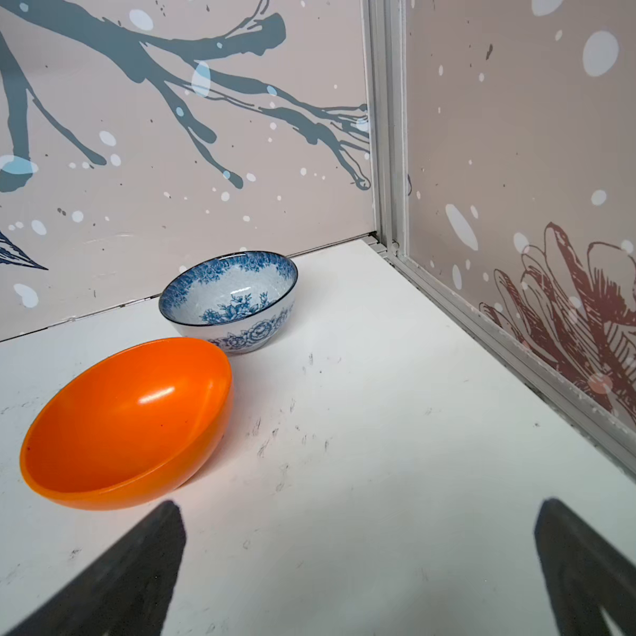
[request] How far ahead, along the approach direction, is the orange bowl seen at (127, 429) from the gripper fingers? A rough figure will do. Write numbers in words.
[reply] One hundred seventeen millimetres
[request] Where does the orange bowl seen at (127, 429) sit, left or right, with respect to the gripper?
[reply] Left
